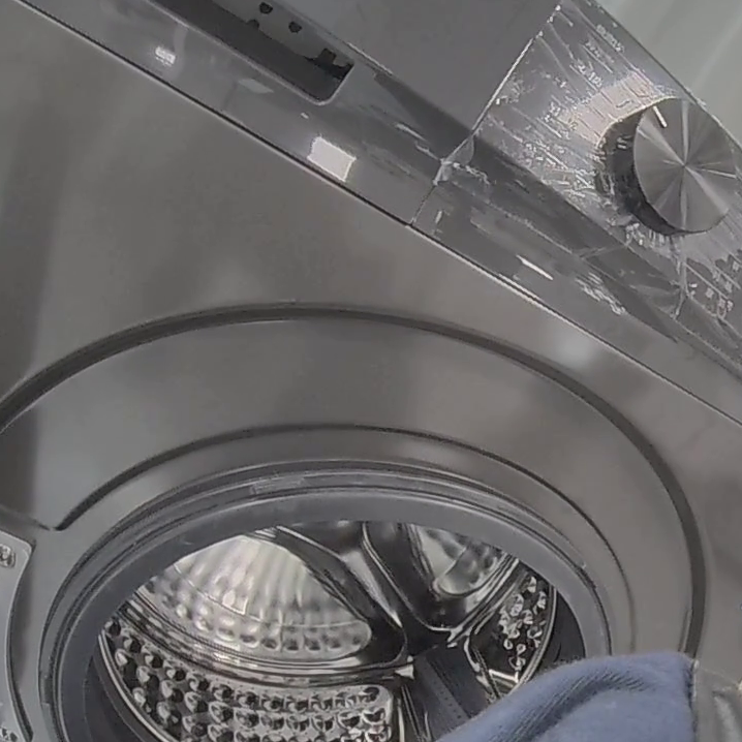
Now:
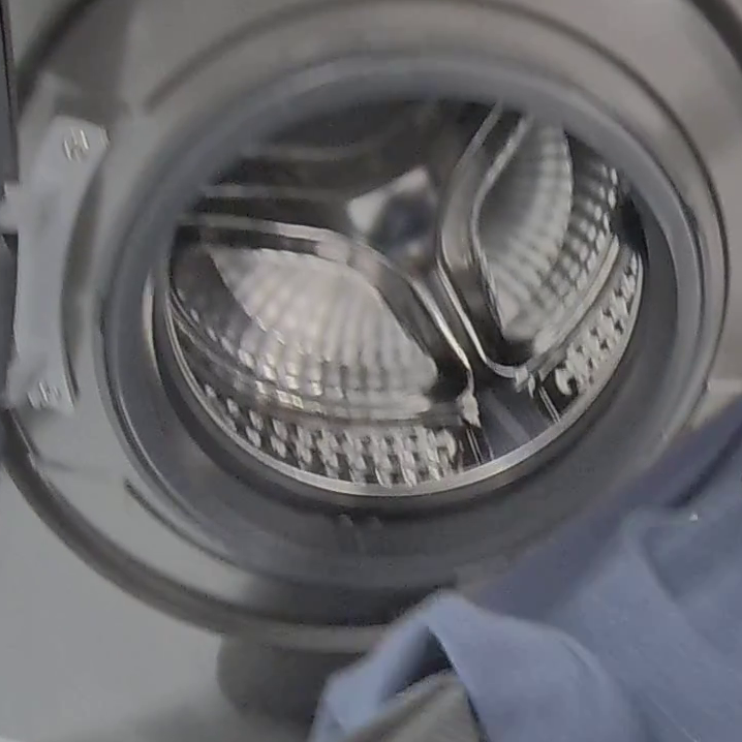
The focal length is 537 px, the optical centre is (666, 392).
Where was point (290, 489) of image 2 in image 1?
out of view
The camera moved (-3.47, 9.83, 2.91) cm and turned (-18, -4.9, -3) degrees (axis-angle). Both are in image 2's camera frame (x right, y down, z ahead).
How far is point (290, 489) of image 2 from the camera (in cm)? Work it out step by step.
Same point in image 1: out of view, so can't triangulate
Depth by eye ≈ 30.8 cm
